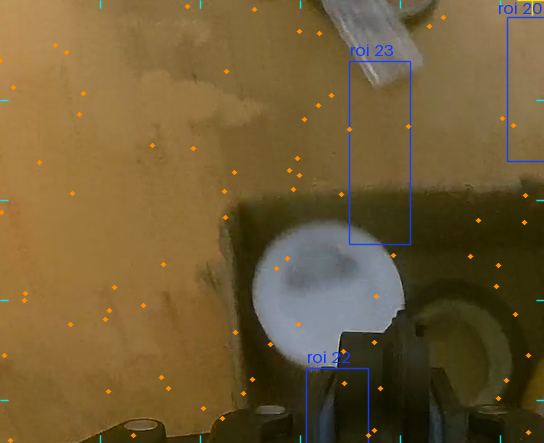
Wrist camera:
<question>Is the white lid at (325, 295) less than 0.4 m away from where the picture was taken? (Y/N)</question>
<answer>Y.</answer>
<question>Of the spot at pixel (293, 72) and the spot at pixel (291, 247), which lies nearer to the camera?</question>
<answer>The spot at pixel (291, 247).</answer>
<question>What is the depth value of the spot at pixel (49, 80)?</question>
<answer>Roughly 0.319 m.</answer>
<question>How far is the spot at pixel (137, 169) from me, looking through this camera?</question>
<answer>Roughly 0.297 m.</answer>
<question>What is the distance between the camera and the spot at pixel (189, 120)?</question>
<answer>Roughly 0.309 m.</answer>
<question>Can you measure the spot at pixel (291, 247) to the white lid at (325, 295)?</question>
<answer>Roughly 0.021 m.</answer>
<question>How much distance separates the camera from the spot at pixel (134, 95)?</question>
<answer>Roughly 0.315 m.</answer>
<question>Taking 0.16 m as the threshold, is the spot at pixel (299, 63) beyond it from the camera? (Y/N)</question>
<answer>Y.</answer>
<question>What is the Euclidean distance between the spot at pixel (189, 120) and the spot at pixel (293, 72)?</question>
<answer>Roughly 0.065 m.</answer>
